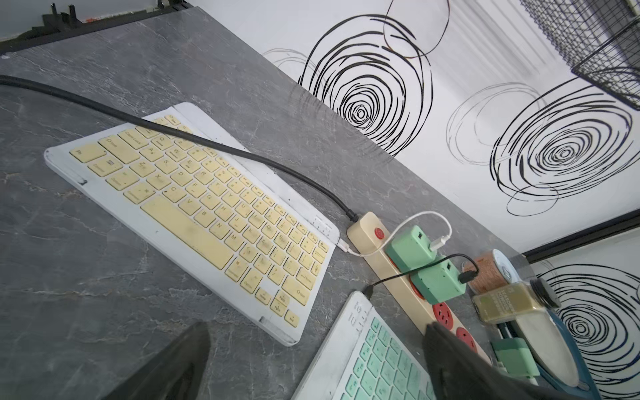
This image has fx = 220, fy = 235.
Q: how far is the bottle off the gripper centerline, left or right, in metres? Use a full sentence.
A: The left/right gap between the gripper fingers and the bottle measures 0.316 meters right.
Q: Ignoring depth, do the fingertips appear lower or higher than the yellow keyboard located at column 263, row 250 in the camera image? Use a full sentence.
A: The fingertips are lower in the camera image.
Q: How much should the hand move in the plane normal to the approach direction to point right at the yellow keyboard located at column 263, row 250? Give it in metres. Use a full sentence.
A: In the gripper's frame, pointing the fingers straight at the yellow keyboard located at column 263, row 250 calls for a shift of 0.055 meters left and 0.055 meters down.
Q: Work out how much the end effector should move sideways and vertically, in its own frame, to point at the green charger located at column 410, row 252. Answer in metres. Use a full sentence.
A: To line the gripper up with the green charger located at column 410, row 252 in its own frame, it should move 0.112 meters right and 0.085 meters down.
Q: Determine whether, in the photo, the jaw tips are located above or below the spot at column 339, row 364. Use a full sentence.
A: In the photo, the jaw tips are above the spot at column 339, row 364.
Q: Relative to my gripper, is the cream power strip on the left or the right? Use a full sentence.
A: Relative to the end effector, the cream power strip falls on the right.
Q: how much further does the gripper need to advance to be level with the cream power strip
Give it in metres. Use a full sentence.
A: The approach-axis offset between the TCP and the cream power strip is 0.185 meters.
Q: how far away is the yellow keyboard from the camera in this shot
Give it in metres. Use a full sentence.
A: From where the picture was taken, the yellow keyboard is about 0.226 meters away.
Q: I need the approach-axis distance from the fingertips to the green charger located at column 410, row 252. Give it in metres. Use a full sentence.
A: The axial distance from the jaws to the green charger located at column 410, row 252 is 0.154 meters.
